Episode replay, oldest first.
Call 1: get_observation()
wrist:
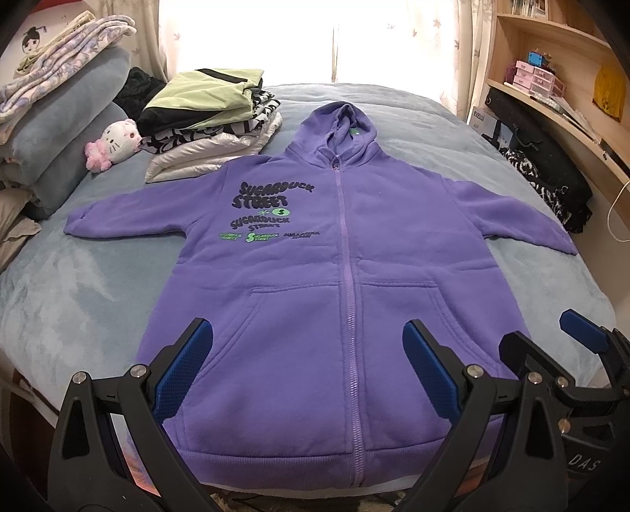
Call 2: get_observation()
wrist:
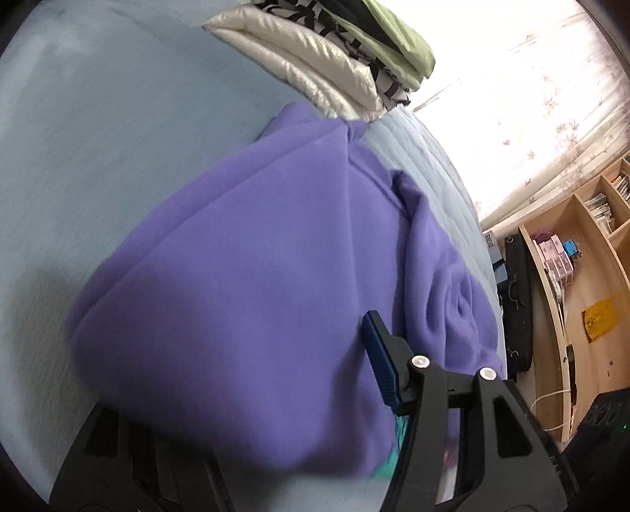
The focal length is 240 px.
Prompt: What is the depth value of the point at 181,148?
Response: 147 millimeters

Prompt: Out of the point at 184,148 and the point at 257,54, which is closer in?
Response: the point at 184,148

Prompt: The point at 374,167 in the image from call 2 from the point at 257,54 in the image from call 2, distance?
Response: 246 millimeters

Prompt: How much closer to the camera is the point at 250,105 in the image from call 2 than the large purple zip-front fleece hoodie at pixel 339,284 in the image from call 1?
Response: 92 millimeters

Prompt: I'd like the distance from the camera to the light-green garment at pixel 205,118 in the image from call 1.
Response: 439 millimeters

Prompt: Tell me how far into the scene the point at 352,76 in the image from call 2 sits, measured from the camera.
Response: 272 millimeters

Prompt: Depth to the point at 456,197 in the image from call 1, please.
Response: 485 millimeters

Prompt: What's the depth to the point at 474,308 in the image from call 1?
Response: 280 millimeters

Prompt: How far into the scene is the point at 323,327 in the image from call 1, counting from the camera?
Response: 265 millimeters

